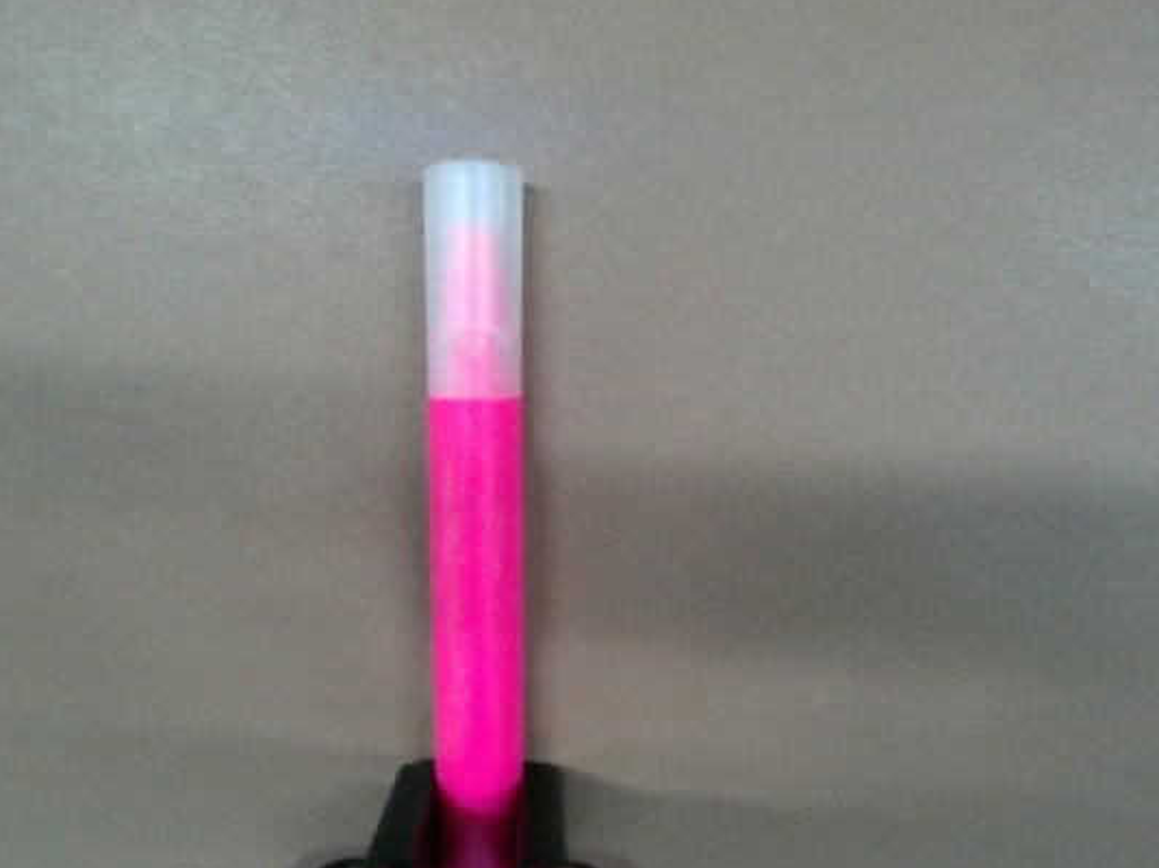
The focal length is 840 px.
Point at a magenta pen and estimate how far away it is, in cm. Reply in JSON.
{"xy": [474, 198], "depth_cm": 12.1}
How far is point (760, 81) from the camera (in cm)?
12.7
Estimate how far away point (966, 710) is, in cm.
14.4
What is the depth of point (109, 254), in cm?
14.0
